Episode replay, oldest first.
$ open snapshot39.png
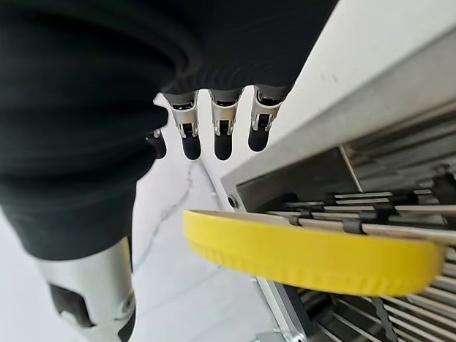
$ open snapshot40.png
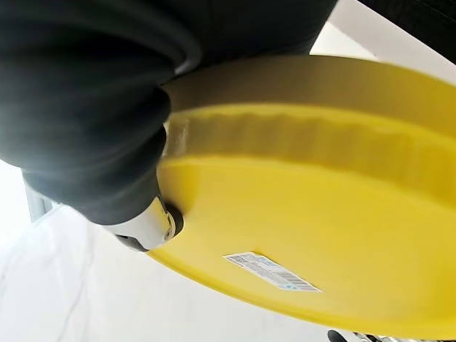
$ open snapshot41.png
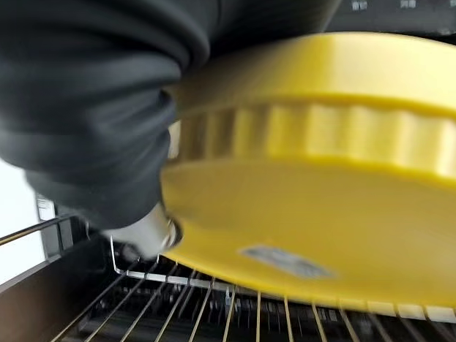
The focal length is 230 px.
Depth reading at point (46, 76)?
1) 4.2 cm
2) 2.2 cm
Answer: 1
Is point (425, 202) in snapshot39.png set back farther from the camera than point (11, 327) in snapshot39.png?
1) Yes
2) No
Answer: 2
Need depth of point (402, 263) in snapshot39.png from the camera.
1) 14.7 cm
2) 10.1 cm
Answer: 2
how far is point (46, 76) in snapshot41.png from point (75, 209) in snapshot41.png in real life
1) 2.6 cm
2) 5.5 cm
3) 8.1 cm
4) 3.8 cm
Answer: 4
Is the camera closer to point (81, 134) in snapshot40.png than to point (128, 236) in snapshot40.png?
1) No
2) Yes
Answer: 2
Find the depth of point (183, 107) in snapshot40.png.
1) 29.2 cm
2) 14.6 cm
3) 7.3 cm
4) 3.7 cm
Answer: 3
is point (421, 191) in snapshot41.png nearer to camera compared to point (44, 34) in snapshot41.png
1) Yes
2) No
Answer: 2
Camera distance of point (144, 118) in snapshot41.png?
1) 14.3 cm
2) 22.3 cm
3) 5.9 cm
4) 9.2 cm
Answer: 3
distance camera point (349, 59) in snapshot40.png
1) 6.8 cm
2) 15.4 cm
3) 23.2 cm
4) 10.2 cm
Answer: 1
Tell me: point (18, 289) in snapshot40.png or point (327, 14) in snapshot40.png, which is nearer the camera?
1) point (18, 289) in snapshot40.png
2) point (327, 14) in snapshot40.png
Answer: 2
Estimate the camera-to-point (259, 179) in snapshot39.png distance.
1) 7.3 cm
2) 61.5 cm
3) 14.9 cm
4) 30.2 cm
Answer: 4
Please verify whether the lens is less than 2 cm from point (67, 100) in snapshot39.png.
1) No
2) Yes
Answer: 1
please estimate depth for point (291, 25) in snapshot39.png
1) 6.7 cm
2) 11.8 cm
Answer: 1
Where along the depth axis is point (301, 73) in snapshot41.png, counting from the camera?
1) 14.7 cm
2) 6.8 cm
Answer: 2
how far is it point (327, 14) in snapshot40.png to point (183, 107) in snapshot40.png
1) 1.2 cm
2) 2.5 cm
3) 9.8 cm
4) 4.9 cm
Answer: 4
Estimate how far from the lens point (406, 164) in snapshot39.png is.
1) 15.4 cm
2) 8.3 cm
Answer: 1
